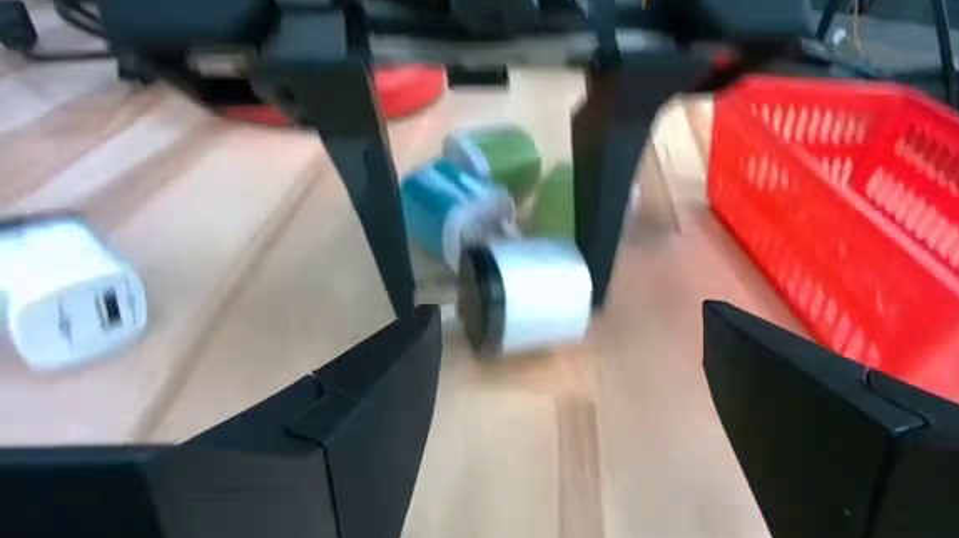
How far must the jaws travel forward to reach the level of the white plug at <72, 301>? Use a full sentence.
Moving straight along its axis, the tool tip reaches the level of the white plug at <72, 301> after 1.2 in.

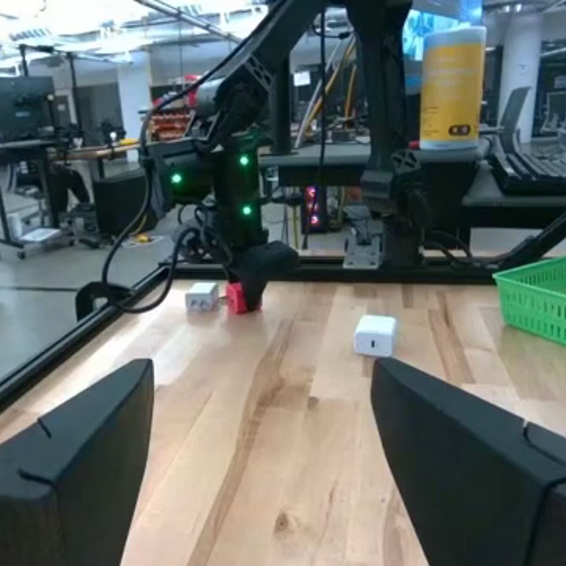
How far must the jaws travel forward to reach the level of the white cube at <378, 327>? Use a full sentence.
Moving straight along its axis, the tool tip reaches the level of the white cube at <378, 327> after 15.0 in.

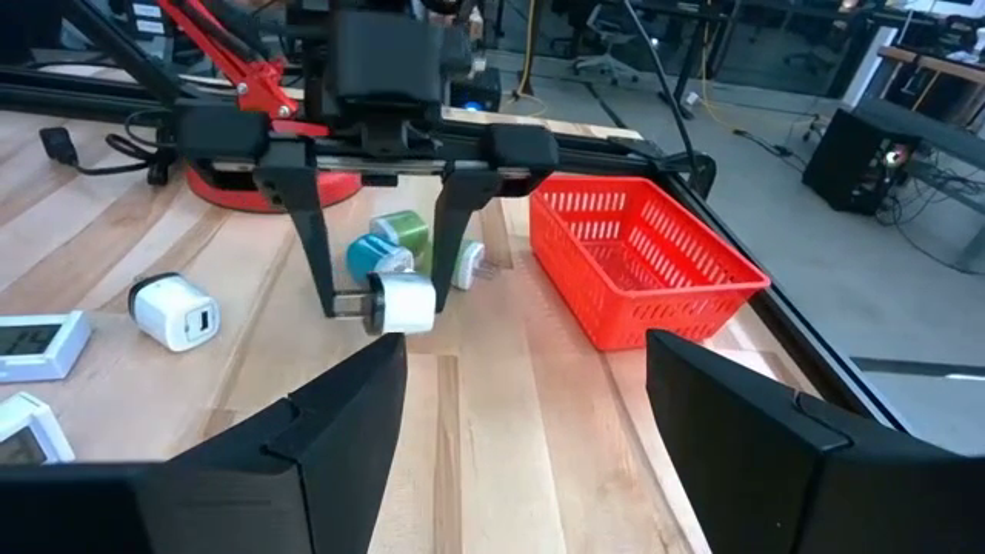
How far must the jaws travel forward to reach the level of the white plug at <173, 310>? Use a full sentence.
Moving straight along its axis, the tool tip reaches the level of the white plug at <173, 310> after 5.3 in.

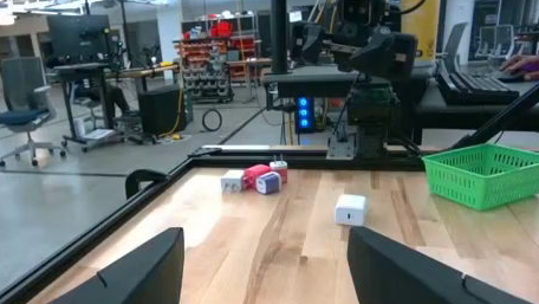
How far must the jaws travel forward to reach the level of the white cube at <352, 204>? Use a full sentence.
Moving straight along its axis, the tool tip reaches the level of the white cube at <352, 204> after 15.0 in.

